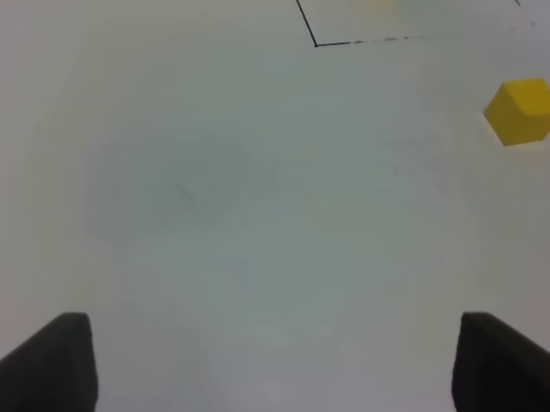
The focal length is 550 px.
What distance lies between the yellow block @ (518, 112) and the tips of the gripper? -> 38.6 cm
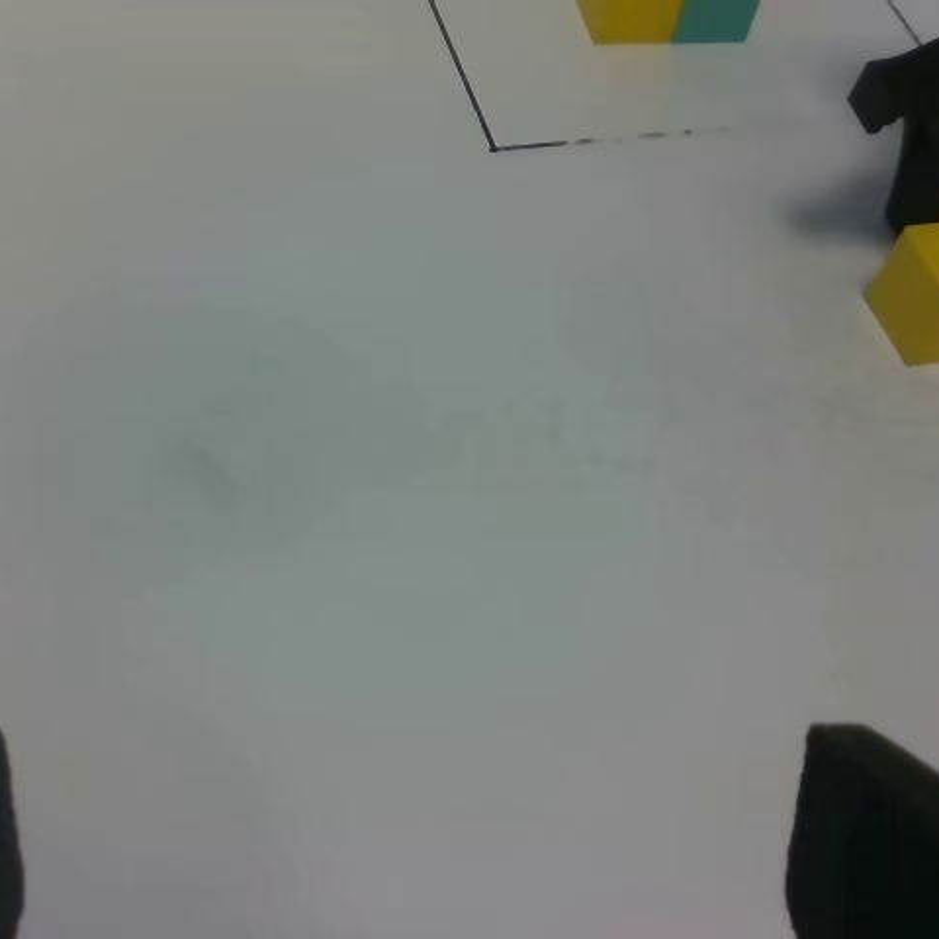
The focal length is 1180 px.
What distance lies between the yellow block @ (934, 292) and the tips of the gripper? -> 38.5 cm
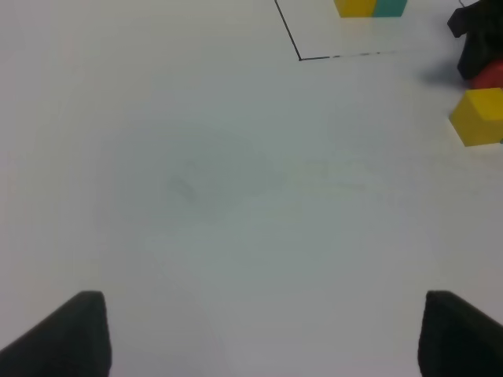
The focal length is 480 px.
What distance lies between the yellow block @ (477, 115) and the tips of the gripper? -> 38.5 cm
